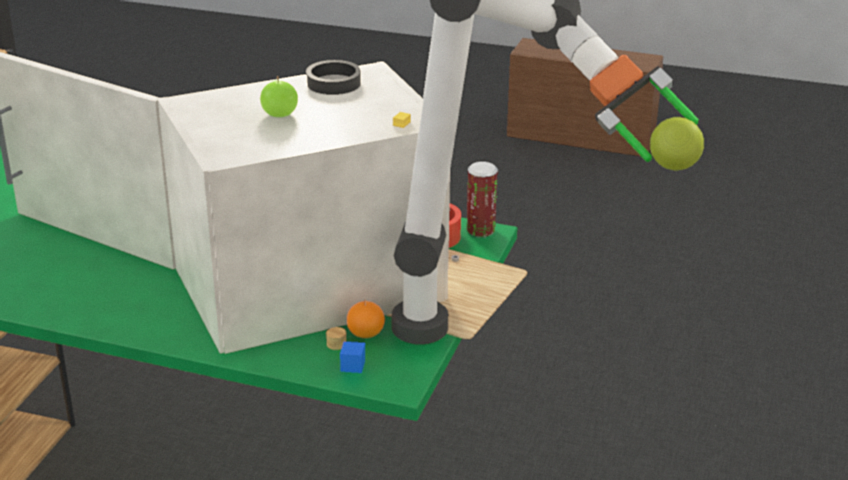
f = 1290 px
Operator: Is it the case that the block at column 401, row 119 lies farther from the camera than the can at column 481, row 199?
Robot: no
Operator: Give me the range from the camera to the cylinder at column 336, row 338.
Robot: roughly 6.8ft
Operator: Is point column 443, row 46 more than 3ft from where the picture was taken?
Robot: yes
Operator: Please give distance of the cylinder at column 336, row 338 from the can at column 481, row 199.
Robot: roughly 1.4ft
Operator: How far away from the viewer does point column 175, row 252 sit?
Robot: roughly 7.4ft
Operator: Give me the range from the camera to point column 700, row 250.
Robot: roughly 13.7ft
Operator: Depth estimate for point column 783, row 385, please.
Robot: roughly 11.6ft
Operator: what is distance of point column 335, row 415 to the camera
Robot: roughly 11.2ft
